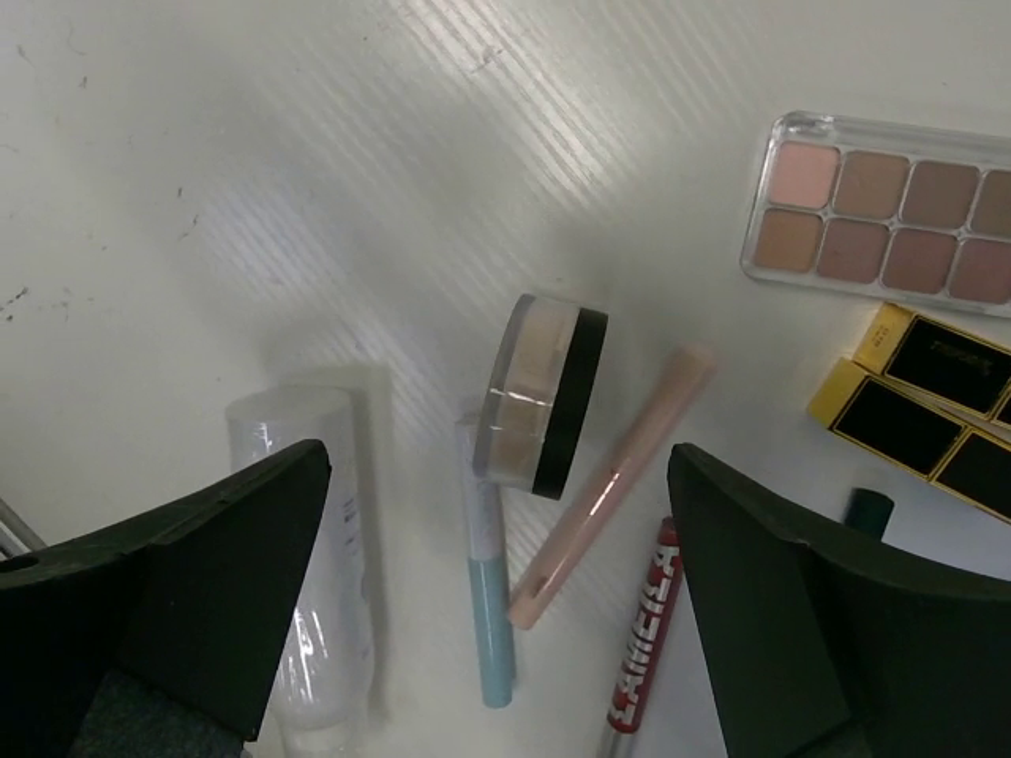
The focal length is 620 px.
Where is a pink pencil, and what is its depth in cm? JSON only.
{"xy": [689, 367], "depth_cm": 22.0}
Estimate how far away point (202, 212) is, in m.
0.233
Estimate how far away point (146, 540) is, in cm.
8.5
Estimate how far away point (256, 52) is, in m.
0.215
